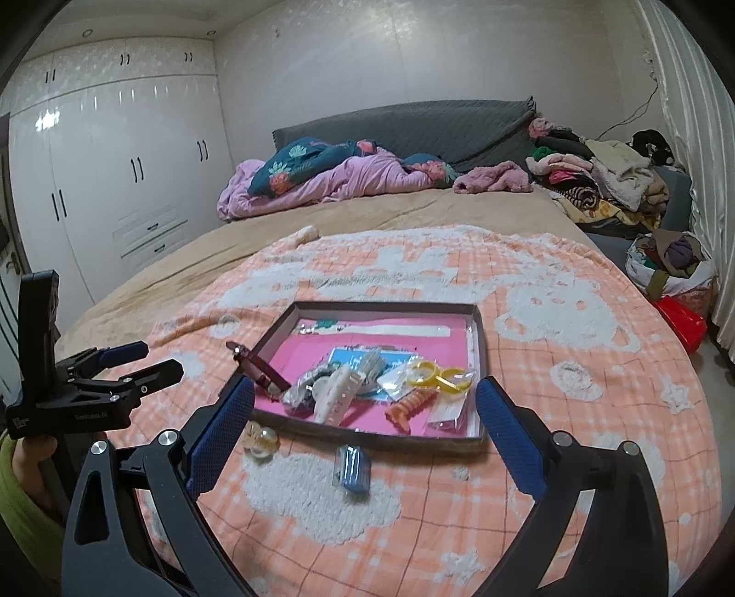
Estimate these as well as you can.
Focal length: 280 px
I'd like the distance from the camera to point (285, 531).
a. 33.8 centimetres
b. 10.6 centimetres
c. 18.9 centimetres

c.

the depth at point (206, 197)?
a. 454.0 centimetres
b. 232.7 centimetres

b.

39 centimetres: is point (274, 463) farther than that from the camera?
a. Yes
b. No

b.

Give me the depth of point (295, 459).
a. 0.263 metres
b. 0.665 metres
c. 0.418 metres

a.

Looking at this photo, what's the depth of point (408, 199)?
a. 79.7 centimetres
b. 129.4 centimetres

b.

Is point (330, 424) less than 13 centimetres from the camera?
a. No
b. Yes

a.

